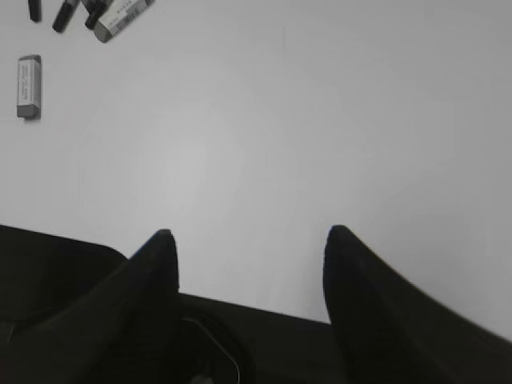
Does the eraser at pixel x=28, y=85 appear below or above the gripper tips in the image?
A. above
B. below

A

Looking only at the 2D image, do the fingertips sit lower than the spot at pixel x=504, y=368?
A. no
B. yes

A

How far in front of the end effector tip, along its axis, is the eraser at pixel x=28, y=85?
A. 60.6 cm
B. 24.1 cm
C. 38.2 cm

B

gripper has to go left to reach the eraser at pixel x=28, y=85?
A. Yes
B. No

A

